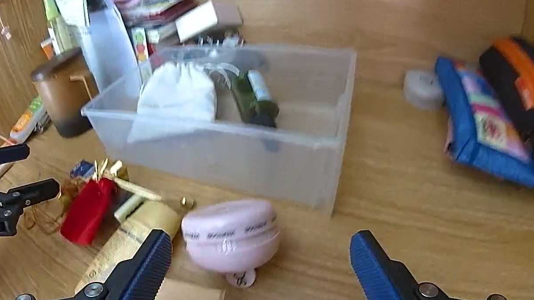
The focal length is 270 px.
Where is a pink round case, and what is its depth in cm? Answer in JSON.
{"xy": [231, 235], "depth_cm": 14.6}
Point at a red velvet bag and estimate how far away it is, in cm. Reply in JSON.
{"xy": [88, 209], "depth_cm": 21.0}
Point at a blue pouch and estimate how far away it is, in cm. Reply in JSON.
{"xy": [484, 128], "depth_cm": 18.5}
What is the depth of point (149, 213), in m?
0.201
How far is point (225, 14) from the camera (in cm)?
34.4
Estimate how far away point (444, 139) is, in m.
0.266
